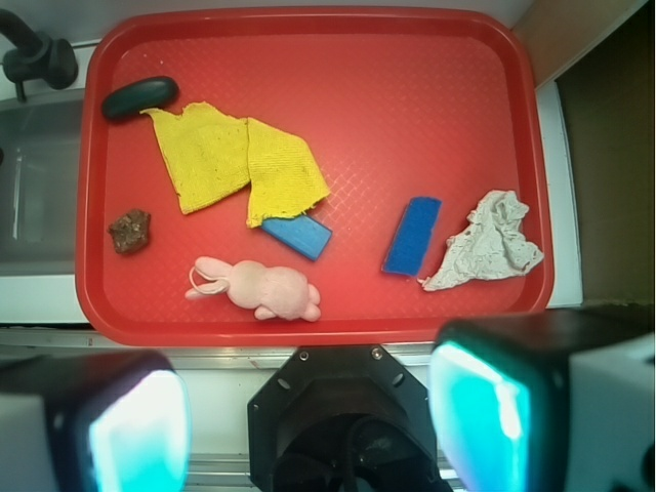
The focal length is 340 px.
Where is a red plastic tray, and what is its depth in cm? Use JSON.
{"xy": [306, 42], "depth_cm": 30.0}
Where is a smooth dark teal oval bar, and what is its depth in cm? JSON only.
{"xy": [139, 97], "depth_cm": 27.6}
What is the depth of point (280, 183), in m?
0.265
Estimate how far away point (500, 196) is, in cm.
27.8
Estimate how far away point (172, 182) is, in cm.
28.3
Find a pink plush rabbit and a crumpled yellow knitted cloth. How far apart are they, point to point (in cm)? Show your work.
Pink plush rabbit: at (261, 288), depth ≈ 24.7 cm
Crumpled yellow knitted cloth: at (231, 164), depth ≈ 26.9 cm
Difference in the image plane ≈ 10.0 cm
Depth difference = 26.9 - 24.7 = 2.2 cm
Distance = sqrt(difference in the image plane^2 + depth difference^2) = sqrt(10.0^2 + 2.2^2) = 10.2 cm
